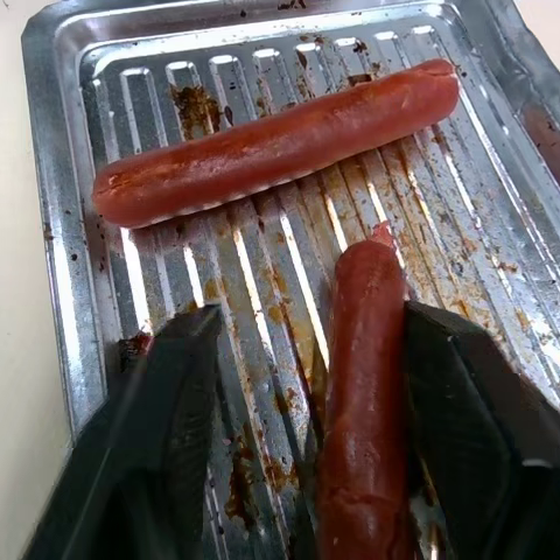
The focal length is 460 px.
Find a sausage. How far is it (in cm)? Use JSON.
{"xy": [145, 189], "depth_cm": 10.4}
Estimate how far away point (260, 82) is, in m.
0.132
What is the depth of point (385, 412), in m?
0.088
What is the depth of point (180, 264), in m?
0.112
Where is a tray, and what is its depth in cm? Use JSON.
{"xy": [527, 236], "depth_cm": 12.0}
